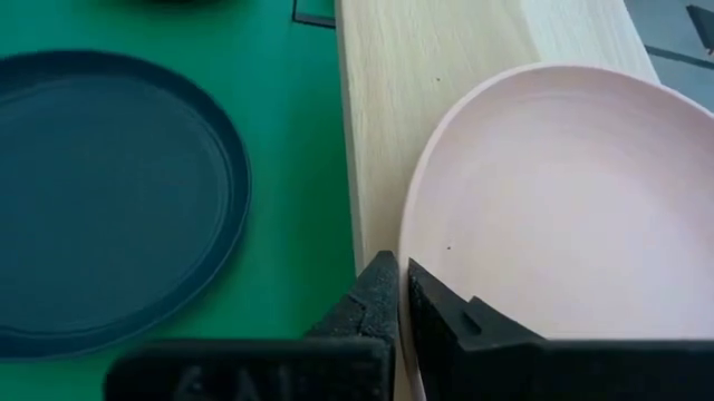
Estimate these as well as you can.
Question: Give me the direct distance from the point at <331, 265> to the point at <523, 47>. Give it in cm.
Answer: It comes to 17.3cm.

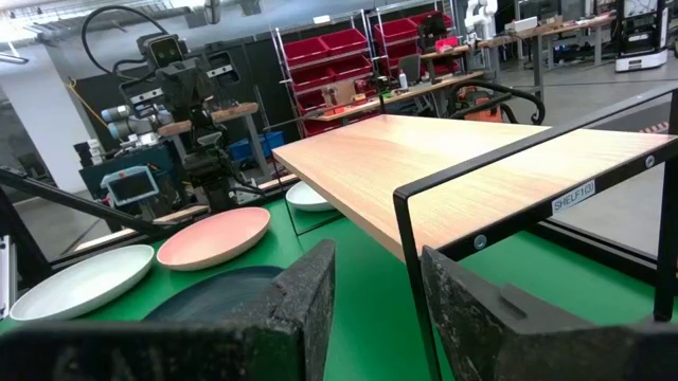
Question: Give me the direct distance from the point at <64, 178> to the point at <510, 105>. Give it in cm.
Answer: It comes to 465.4cm.

